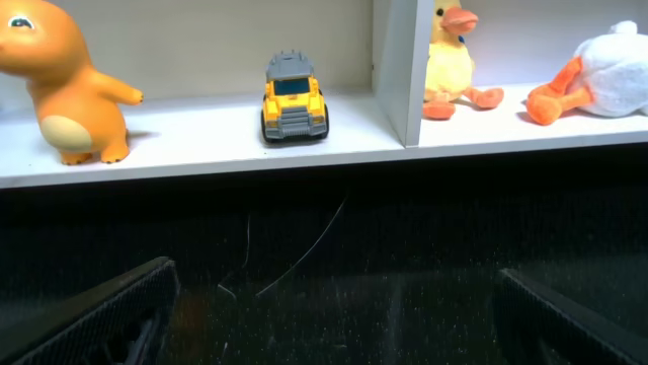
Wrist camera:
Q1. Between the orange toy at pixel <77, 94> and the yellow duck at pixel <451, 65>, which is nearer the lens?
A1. the orange toy

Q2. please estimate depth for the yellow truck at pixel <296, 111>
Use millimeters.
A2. 299 mm

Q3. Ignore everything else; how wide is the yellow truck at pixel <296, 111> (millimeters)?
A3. 56 mm

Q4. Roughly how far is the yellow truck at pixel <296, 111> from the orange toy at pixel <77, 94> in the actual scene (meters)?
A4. 0.190 m

